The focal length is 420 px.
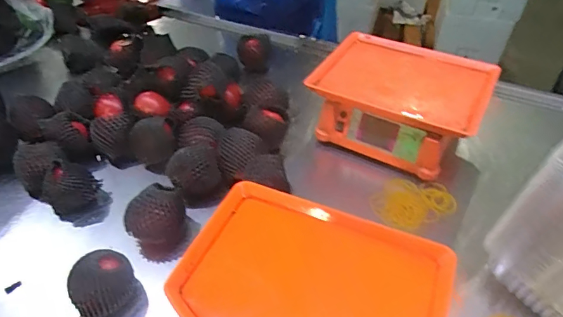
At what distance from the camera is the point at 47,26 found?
122.6cm

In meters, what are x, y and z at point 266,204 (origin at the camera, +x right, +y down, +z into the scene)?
(-0.020, 0.061, 0.563)

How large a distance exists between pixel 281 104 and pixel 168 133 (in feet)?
0.754

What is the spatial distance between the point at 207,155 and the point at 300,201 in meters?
0.243

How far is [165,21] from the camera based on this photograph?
1.274 m

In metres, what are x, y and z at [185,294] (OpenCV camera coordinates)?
(-0.107, 0.151, 0.471)

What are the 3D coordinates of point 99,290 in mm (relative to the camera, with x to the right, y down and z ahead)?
(-236, 170, 549)

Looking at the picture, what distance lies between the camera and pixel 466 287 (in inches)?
24.24

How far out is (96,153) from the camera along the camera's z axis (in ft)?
2.706

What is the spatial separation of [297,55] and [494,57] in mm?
1680

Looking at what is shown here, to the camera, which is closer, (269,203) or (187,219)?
(269,203)

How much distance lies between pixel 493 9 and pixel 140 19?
1851 millimetres

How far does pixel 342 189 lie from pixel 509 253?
0.329 meters

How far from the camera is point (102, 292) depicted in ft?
1.809

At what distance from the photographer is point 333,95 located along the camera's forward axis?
798mm

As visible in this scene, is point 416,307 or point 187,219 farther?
point 187,219

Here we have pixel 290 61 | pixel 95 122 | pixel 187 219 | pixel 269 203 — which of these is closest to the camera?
pixel 269 203

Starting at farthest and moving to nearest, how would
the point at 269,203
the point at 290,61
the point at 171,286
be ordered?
the point at 290,61 → the point at 269,203 → the point at 171,286

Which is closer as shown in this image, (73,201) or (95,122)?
(73,201)

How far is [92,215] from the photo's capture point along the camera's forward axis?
722 mm

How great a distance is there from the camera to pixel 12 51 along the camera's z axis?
1.158 metres

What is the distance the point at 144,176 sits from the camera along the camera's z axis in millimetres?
802

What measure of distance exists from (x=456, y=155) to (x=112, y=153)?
66.6cm
